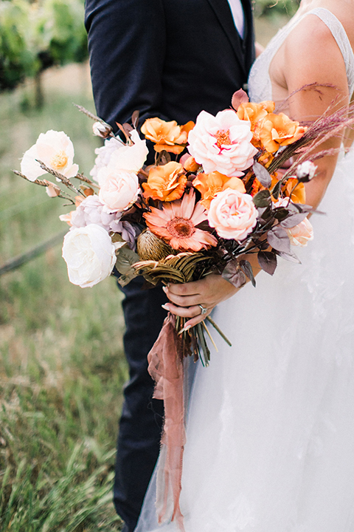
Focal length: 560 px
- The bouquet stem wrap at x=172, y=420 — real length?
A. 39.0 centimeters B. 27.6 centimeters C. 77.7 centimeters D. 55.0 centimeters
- A
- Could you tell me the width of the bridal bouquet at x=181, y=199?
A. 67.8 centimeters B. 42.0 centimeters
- B
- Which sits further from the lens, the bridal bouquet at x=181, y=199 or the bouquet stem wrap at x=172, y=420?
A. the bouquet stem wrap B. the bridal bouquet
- A
